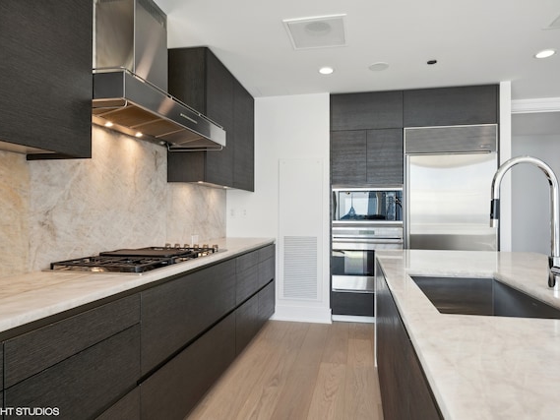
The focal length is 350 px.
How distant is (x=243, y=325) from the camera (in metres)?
2.78

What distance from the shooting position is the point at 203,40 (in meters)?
2.61

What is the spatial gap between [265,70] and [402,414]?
2.92 meters

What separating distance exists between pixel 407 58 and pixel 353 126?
0.96 metres

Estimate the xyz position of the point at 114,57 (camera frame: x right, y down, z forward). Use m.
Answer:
(-0.91, -0.85, 1.95)

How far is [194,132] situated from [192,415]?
1.65 m

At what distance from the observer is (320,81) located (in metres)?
3.41

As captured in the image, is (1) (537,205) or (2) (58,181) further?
(1) (537,205)

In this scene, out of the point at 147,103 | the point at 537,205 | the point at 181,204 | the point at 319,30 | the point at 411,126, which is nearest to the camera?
the point at 147,103

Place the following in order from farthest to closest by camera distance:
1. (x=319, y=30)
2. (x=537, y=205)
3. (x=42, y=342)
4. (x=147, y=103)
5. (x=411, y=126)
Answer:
(x=537, y=205) → (x=411, y=126) → (x=319, y=30) → (x=147, y=103) → (x=42, y=342)

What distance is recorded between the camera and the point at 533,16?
218cm

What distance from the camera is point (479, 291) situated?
1597 millimetres

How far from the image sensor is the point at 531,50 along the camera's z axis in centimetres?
266

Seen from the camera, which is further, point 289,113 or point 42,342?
point 289,113

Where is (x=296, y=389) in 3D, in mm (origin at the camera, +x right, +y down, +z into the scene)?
(112, 1180, 2271)

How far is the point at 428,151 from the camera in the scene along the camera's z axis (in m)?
3.52

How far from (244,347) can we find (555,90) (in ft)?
13.1

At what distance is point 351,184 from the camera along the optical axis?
12.1 feet

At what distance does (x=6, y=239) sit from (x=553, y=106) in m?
4.97

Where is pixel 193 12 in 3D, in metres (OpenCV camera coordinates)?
(-0.56, -1.27, 2.25)

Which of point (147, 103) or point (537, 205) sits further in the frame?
point (537, 205)

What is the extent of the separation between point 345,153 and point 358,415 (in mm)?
2525

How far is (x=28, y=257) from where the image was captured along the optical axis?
5.41 ft
